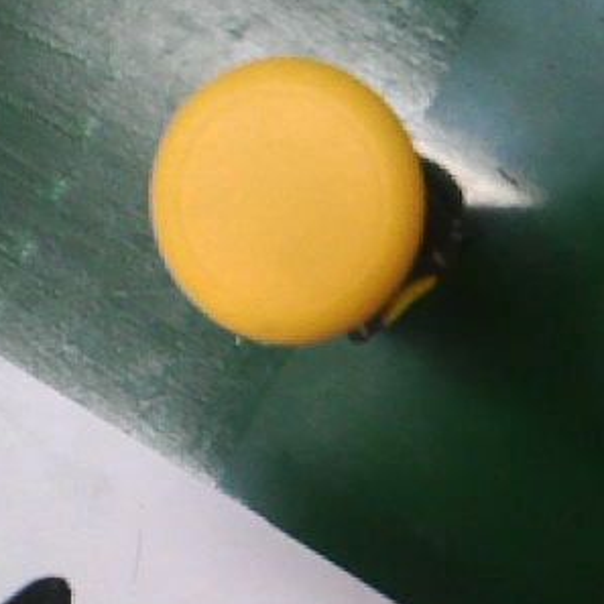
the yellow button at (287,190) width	0.031 m
